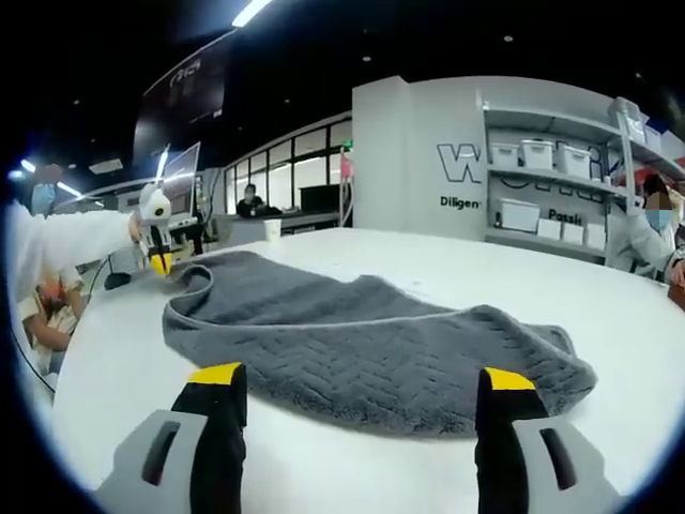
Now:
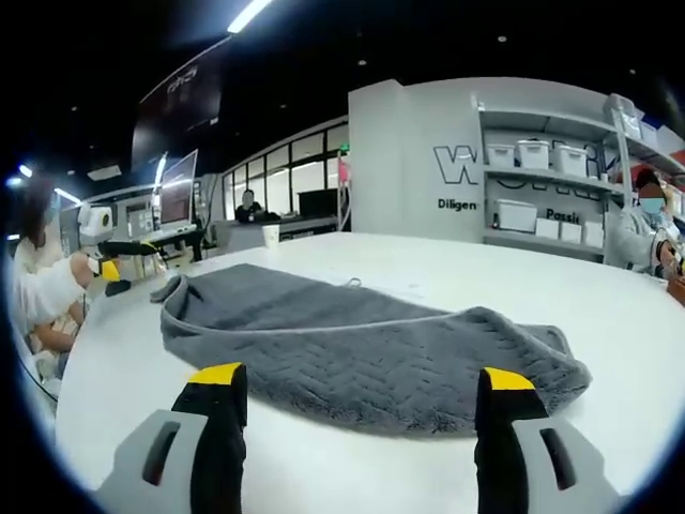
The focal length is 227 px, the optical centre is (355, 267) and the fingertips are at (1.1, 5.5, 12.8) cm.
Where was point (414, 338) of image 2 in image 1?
[419, 336]
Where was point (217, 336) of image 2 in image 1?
[218, 331]
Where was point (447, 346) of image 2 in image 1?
[453, 344]
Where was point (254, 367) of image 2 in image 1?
[255, 364]
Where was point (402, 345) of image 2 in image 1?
[407, 343]
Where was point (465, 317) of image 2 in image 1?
[471, 315]
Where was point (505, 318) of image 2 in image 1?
[511, 317]
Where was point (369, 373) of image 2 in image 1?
[374, 371]
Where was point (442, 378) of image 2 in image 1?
[449, 377]
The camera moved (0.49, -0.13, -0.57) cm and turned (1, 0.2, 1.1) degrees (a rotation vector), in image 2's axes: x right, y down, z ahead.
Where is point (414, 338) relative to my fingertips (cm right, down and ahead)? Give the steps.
Same point in image 1: (419, 336)
Lens distortion: small
Corrected for the turn = (419, 336) rotated by (-1, -0.2, -1.1) degrees = (420, 339)
Shift in x = 420 − 414 = 6 px, too small to triangulate
Estimated depth ≈ 22.4 cm
Right of the camera ≈ 6.3 cm
Down from the camera ≈ 7.5 cm
Offset = (right, down, depth) − fingertips = (6.3, 7.5, 22.4) − (1.1, 5.5, 12.8) = (5.2, 2.0, 9.6) cm
Between the fingers? no
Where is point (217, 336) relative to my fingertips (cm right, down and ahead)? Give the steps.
Same point in image 1: (218, 331)
Lens distortion: too large to triangulate
Estimated depth ≈ 22.5 cm
Right of the camera ≈ -16.3 cm
Down from the camera ≈ 8.3 cm
Offset = (right, down, depth) − fingertips = (-16.3, 8.3, 22.5) − (1.1, 5.5, 12.8) = (-17.4, 2.8, 9.7) cm
Between the fingers? no
